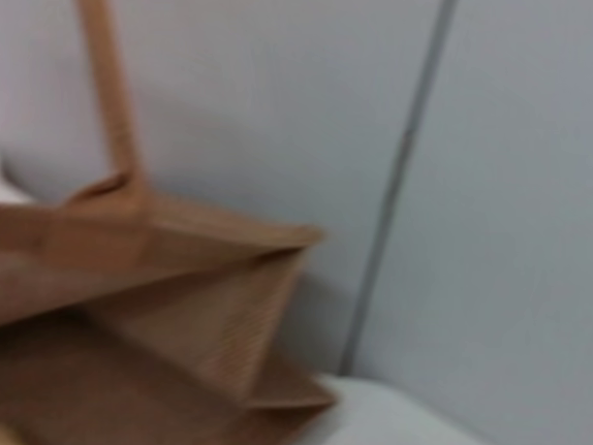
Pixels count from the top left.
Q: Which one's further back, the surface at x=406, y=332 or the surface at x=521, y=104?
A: surface at x=406, y=332
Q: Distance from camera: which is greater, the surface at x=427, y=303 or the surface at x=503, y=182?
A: surface at x=427, y=303
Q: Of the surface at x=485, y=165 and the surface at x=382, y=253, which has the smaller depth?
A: surface at x=485, y=165
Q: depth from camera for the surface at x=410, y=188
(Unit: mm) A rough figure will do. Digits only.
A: 321
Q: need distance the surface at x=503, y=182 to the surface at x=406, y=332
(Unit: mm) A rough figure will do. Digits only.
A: 112
